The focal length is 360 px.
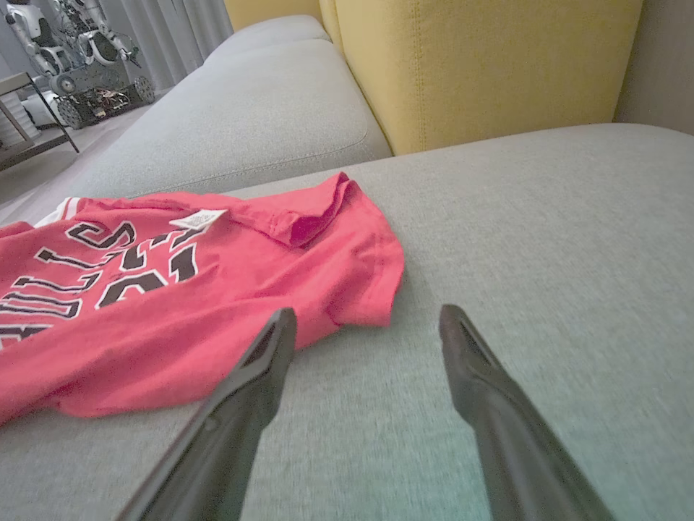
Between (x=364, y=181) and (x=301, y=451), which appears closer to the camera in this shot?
(x=301, y=451)

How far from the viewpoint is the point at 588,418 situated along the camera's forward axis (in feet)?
0.458

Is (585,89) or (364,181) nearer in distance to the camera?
(364,181)

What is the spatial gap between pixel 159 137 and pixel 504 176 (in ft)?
1.978

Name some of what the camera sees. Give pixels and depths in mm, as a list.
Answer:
- garment (116,318): 210 mm

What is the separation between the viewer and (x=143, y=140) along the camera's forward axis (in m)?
0.672

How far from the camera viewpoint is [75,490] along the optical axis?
156 millimetres

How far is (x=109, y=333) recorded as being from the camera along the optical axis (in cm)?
20.3

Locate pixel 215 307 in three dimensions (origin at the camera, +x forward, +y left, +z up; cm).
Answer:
(19.1, 7.0, -2.5)

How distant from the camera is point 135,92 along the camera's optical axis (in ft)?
9.427

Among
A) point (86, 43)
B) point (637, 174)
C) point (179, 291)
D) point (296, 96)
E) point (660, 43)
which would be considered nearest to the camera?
point (179, 291)

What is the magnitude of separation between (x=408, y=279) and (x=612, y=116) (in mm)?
490

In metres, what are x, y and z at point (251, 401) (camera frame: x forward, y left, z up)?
(0.072, 0.020, -0.029)

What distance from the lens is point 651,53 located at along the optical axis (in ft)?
1.433

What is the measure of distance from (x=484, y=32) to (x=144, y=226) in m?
0.419

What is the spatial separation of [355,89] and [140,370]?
75.9 cm

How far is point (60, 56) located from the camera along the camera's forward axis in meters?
2.886

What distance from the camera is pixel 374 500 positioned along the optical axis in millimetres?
132
